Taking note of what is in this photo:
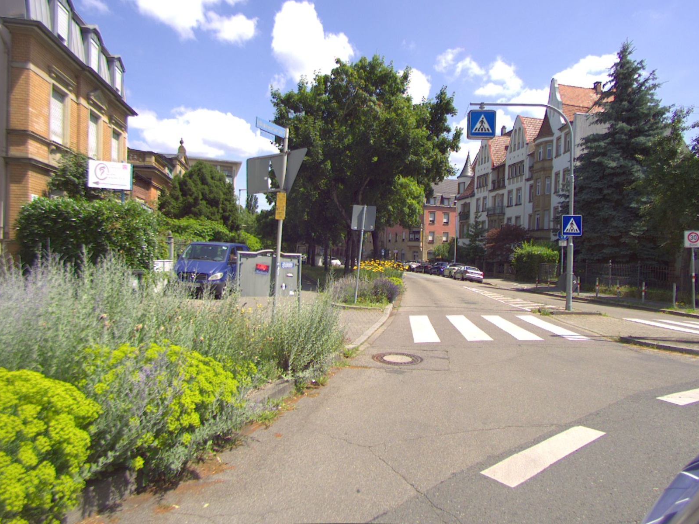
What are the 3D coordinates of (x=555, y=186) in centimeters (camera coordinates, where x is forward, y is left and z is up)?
(4242, -2016, 712)

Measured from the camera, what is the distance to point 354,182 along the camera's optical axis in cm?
2145

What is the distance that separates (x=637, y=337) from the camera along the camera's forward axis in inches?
320

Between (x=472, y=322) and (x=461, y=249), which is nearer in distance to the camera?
(x=472, y=322)

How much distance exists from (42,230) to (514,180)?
50.2 metres

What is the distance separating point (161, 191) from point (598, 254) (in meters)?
26.7

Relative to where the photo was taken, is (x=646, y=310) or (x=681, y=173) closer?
(x=646, y=310)

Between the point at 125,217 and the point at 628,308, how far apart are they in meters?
16.9

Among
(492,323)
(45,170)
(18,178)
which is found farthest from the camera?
(45,170)

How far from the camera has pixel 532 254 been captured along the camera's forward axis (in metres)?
34.6

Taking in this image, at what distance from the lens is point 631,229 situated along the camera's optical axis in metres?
24.8

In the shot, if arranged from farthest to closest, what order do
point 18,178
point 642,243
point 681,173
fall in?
1. point 642,243
2. point 681,173
3. point 18,178

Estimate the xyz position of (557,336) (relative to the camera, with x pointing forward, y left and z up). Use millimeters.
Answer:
(8403, -4012, -1383)

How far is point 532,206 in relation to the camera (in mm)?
48799

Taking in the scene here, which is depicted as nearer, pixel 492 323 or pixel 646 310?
pixel 492 323

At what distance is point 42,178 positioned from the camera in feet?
45.9

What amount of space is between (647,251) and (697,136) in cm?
777

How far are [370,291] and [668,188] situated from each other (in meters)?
14.9

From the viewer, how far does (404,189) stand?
29.3 meters

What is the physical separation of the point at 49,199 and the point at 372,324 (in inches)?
405

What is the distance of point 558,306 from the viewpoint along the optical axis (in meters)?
15.4

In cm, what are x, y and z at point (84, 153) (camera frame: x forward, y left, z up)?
(1453, 897, 354)

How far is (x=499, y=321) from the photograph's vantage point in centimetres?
1061
